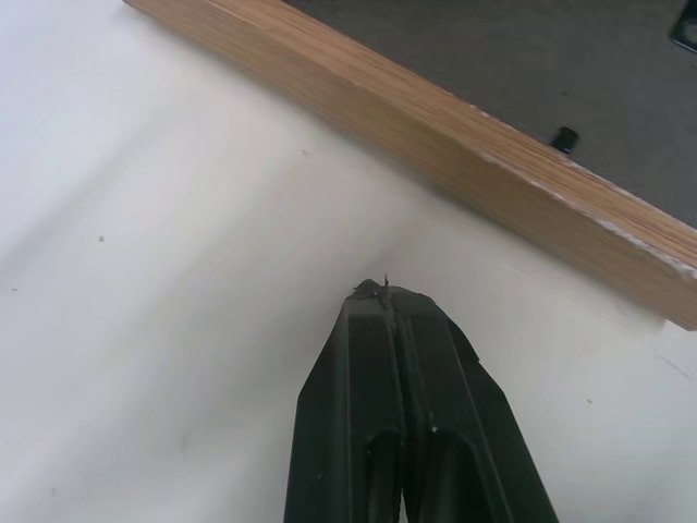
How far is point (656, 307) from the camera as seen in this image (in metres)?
0.10

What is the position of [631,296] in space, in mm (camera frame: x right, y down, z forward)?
(68, 8, 103)

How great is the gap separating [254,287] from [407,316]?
4.8 centimetres

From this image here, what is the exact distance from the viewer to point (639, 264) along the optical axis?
0.09m

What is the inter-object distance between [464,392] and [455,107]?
62 millimetres

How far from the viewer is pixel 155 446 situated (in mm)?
95

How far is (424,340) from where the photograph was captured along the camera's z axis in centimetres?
6.9

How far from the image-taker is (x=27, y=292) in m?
0.11

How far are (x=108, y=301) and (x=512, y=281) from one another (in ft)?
0.33

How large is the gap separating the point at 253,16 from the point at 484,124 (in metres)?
0.06

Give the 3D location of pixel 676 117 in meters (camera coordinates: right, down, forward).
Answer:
(0.079, -0.035, 0.101)

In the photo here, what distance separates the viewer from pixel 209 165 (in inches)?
4.69

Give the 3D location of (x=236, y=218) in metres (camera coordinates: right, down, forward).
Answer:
(-0.030, -0.012, 0.114)

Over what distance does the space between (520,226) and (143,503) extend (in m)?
0.10

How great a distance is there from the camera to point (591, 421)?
9.8 centimetres

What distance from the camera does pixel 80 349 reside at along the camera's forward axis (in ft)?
0.34

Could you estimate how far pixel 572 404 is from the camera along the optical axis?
3.88 inches

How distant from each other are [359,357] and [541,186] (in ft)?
0.17
